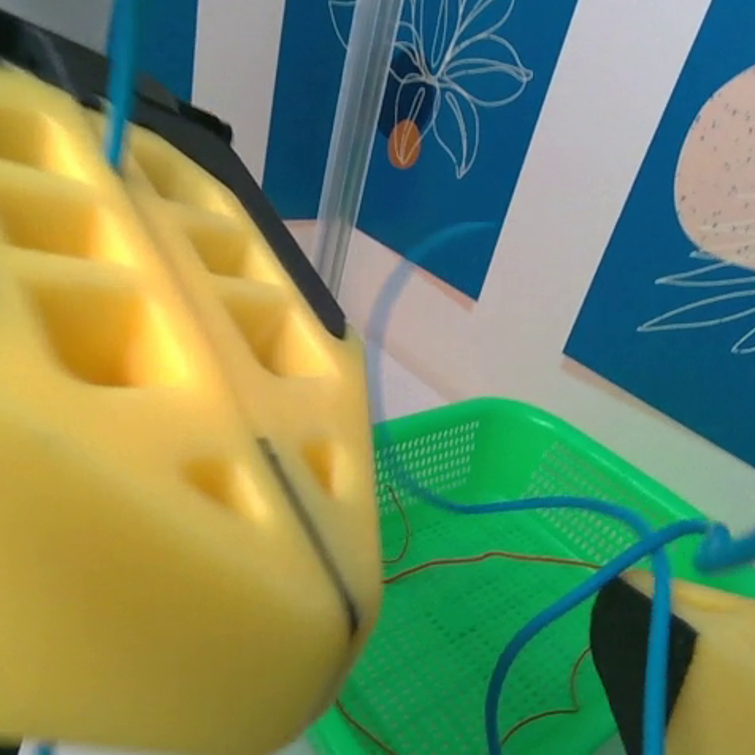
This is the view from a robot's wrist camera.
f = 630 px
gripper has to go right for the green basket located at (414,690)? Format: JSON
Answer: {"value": true}
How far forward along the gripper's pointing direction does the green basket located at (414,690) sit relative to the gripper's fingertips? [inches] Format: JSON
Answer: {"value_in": 8.3}
